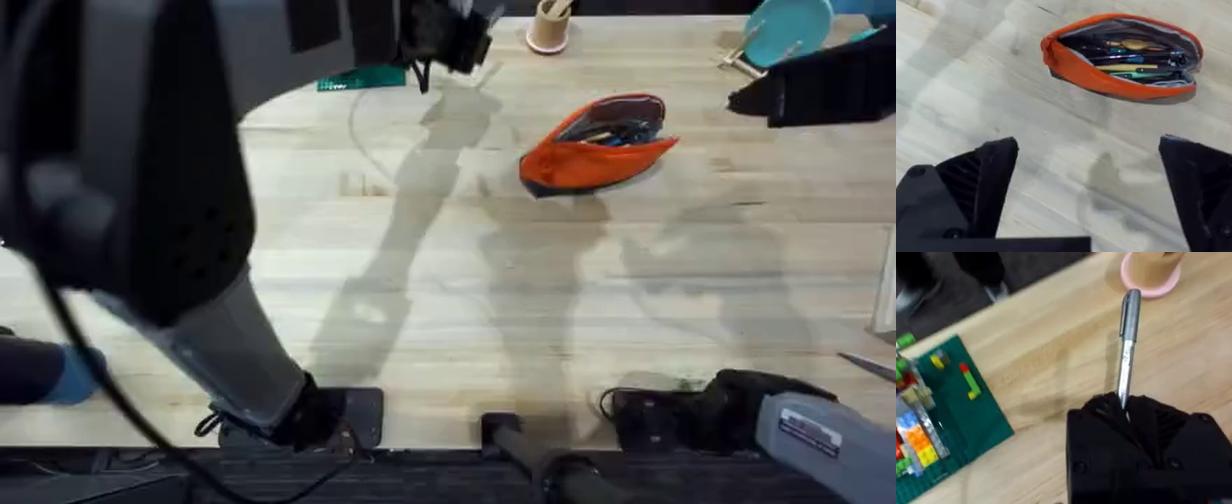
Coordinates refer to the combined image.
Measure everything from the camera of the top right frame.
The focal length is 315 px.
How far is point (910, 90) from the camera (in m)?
0.530
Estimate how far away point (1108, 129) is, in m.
0.489
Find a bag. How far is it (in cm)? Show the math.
Pixel: (1121, 57)
Opposite edges: (1042, 39), (1198, 71)
Size in pixels = sqrt((1198 - 1042)^2 + (71 - 39)^2) = 159 px
Physical size: about 23.9 cm
Depth = focal length * physical size / size in pixels = 315 * 23.9 / 159 = 47.3 cm
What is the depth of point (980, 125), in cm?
51.2
